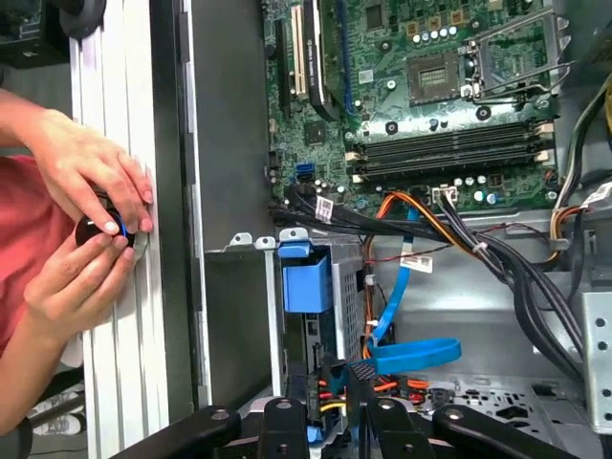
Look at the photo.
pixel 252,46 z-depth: 357 millimetres
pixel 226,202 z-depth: 273 millimetres
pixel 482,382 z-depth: 323 millimetres
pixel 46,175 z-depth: 431 millimetres
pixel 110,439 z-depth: 472 millimetres
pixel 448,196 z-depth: 292 millimetres
